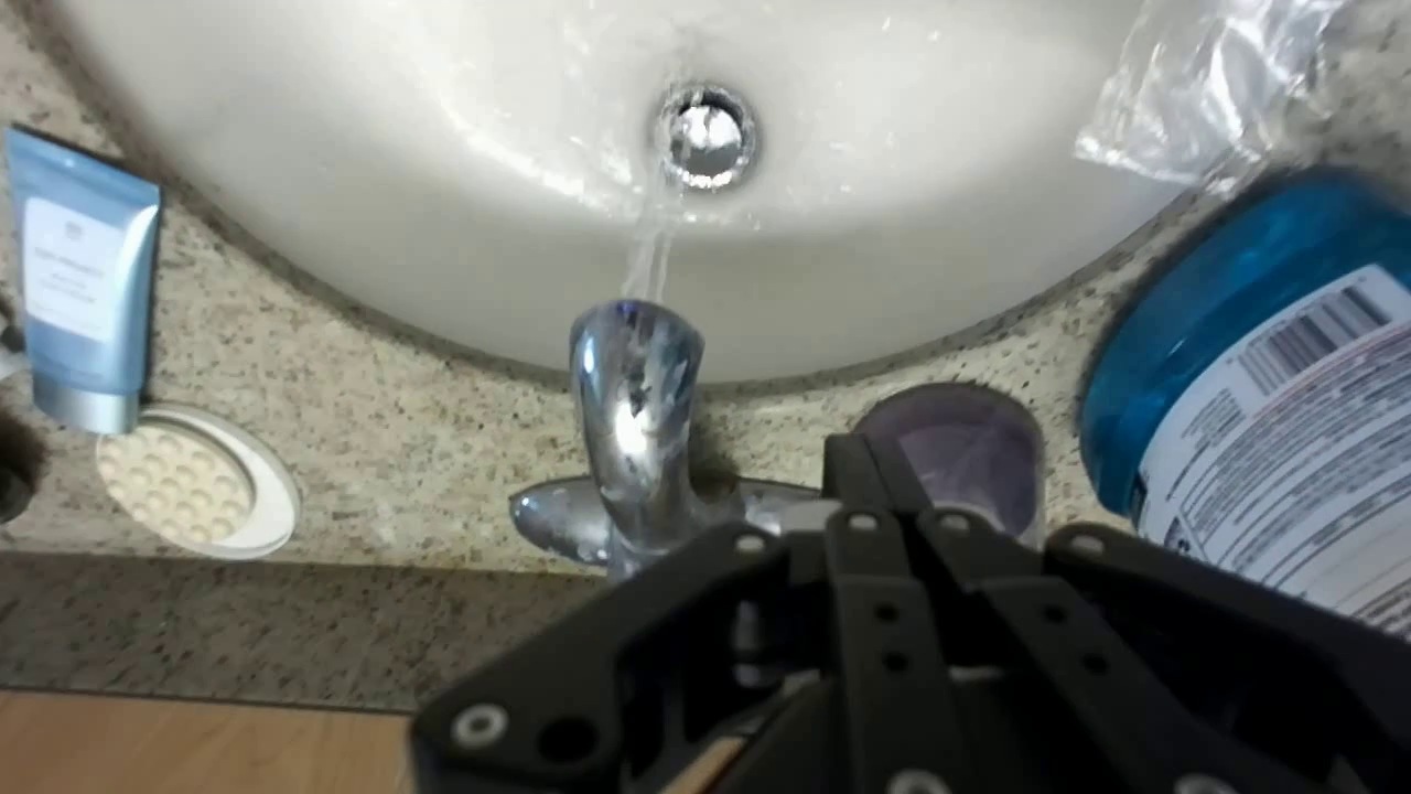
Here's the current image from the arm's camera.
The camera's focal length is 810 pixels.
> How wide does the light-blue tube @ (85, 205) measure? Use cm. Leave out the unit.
4.7
